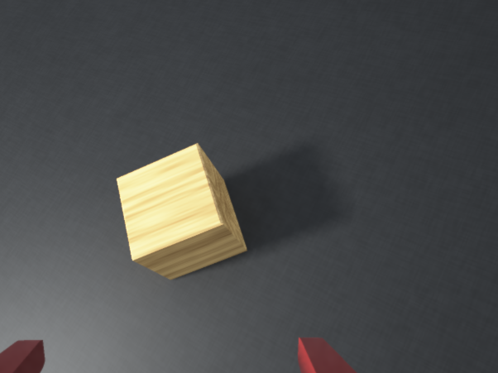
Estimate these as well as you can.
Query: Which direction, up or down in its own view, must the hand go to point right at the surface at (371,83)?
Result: up
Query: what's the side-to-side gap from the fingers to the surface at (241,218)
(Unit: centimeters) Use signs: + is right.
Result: +3.0
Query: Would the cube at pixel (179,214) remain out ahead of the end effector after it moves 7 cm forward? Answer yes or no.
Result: yes
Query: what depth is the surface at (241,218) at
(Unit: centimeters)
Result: 26.0
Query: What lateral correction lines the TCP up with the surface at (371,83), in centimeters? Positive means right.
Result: +11.4
